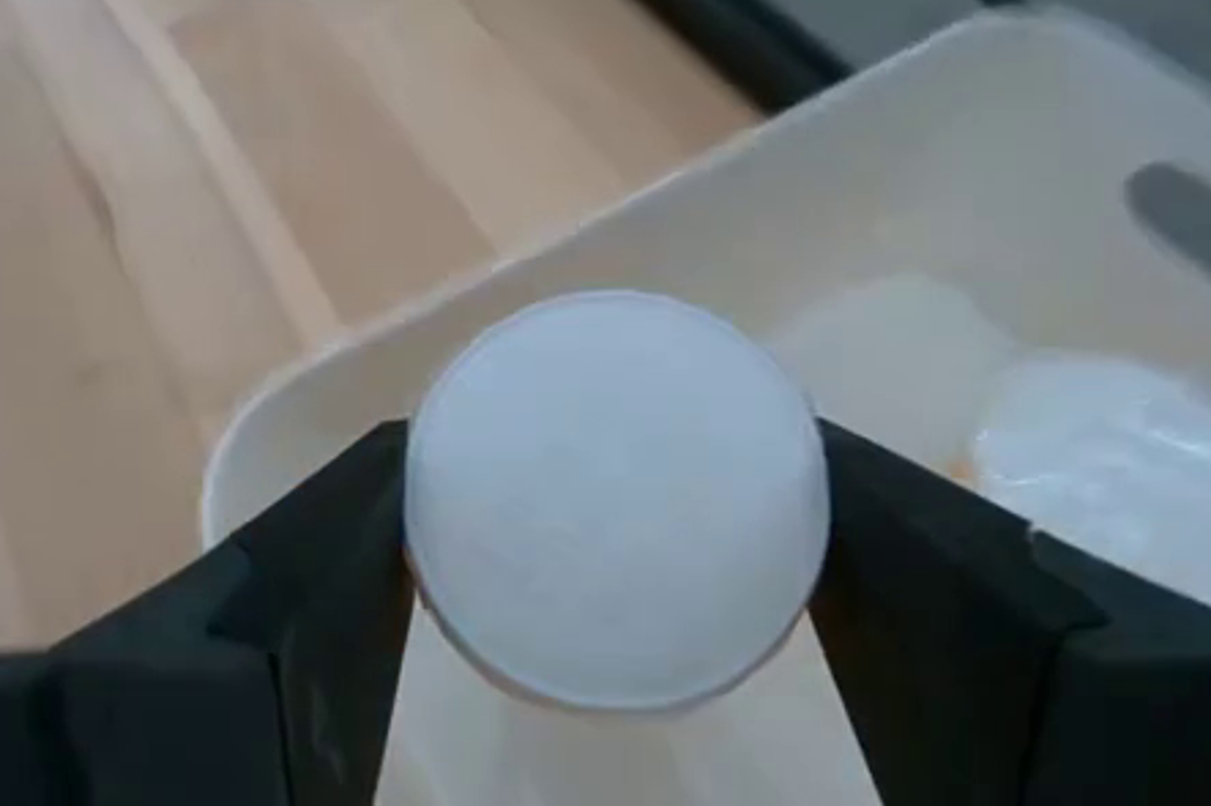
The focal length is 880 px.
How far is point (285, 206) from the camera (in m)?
0.267
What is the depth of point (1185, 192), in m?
0.185
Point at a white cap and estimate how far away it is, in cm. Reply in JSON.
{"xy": [619, 506], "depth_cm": 9.2}
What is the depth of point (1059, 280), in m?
0.205
